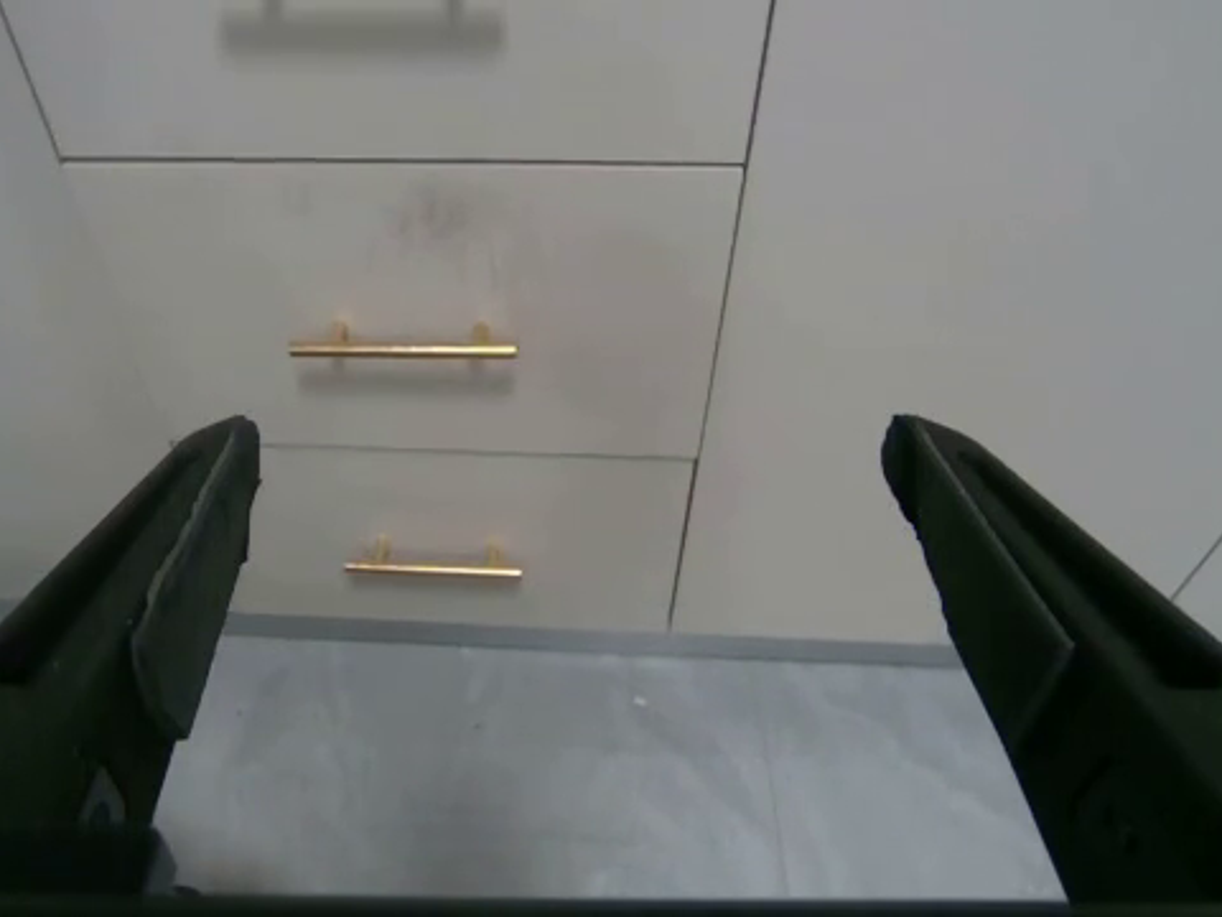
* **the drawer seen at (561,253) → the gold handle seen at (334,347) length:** 0.155 m
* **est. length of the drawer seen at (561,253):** 0.376 m
